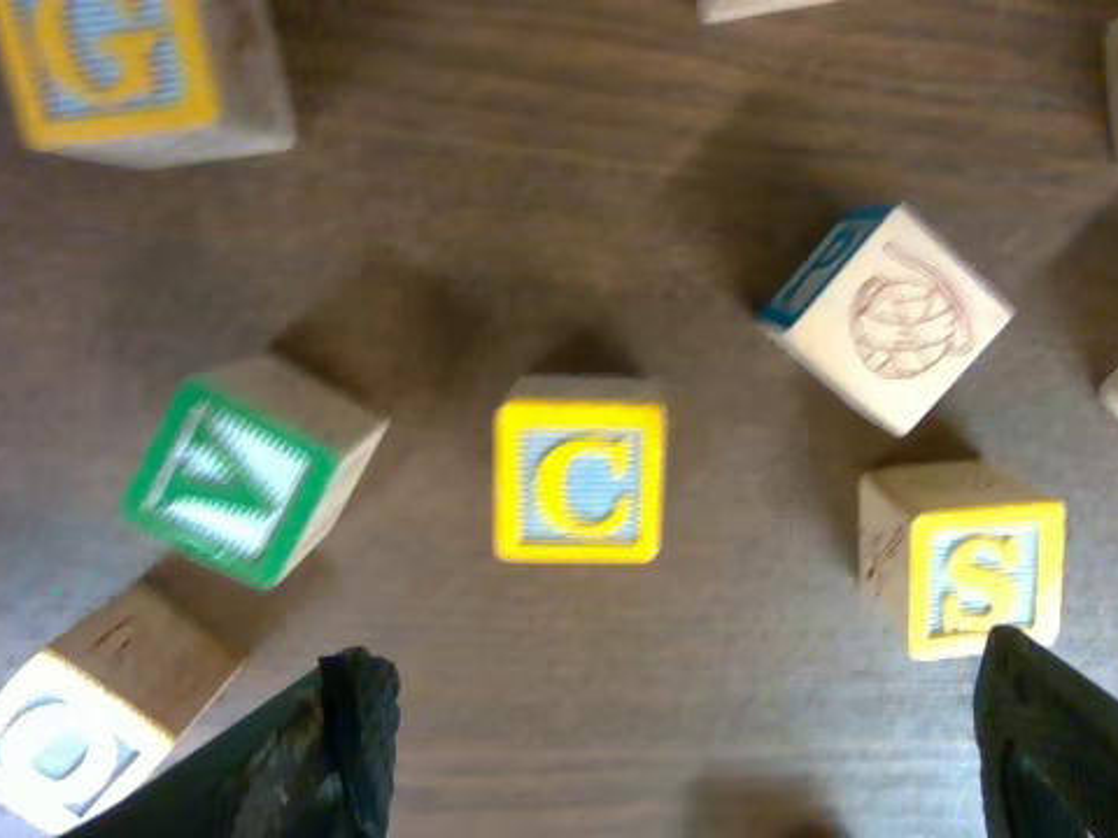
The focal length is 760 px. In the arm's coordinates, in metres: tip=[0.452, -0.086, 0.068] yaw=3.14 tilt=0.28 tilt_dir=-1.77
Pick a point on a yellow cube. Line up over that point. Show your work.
Yellow cube: at (578, 427)
Going straight down, the gripper lands at: (640, 558)
Gap right in the image ≈ -0.011 m
Gap up in the image ≈ 0.025 m
Image right, in the arm's axes = (cos(yaw), sin(yaw)) = (cos(3.14), sin(3.14)) = (-1.000, 0.002)
Image up, in the arm's axes = (-sin(yaw), cos(yaw)) = (-0.002, -1.000)
Move = gap right · image right + gap up · image up = -0.011 · (-1.000, 0.002) + 0.025 · (-0.002, -1.000) = (0.011, -0.025) m
Goal = tip + move = (0.452, -0.086) + (0.011, -0.025) = (0.463, -0.111) m
Length of the move = √(0.011² + (-0.025)²) = 0.027 m
Lined up before the move (within 0.02 m)? 0.027 ≥ 0.02, so no
